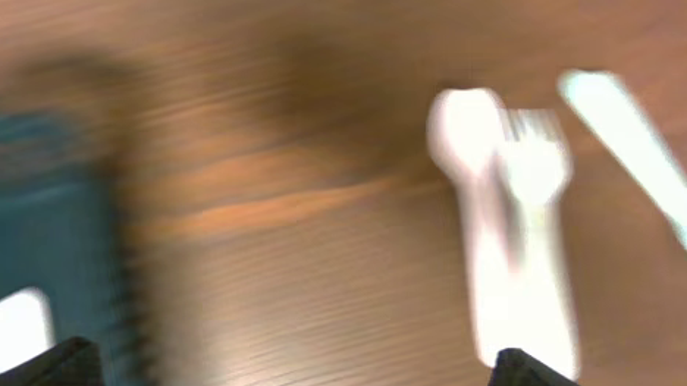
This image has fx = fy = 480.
Question: Give me the depth of the spoon at <469, 150>. Roughly is fine.
Answer: ~29 cm

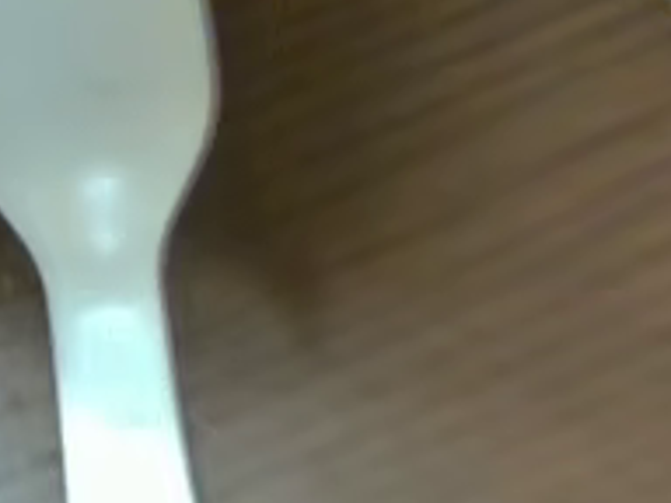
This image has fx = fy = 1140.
Question: Give me the depth of the spot at pixel <22, 385>. Roughly is fine.
Answer: ~12 cm

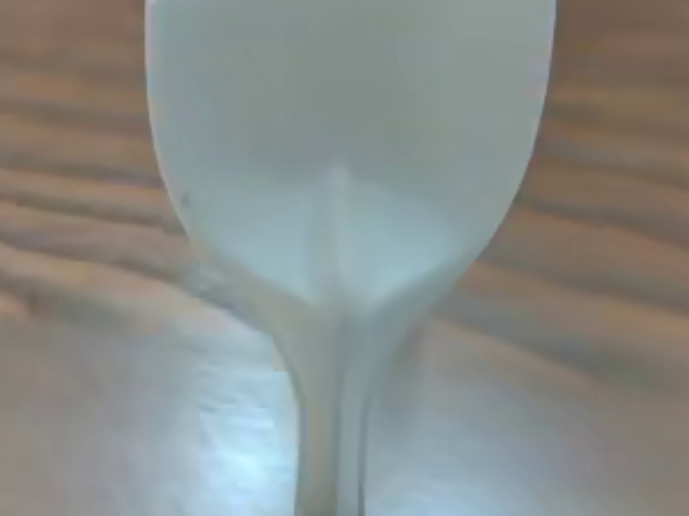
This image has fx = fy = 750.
Question: Give me the depth of the spot at pixel <680, 186>. Roughly is fine.
Answer: ~18 cm

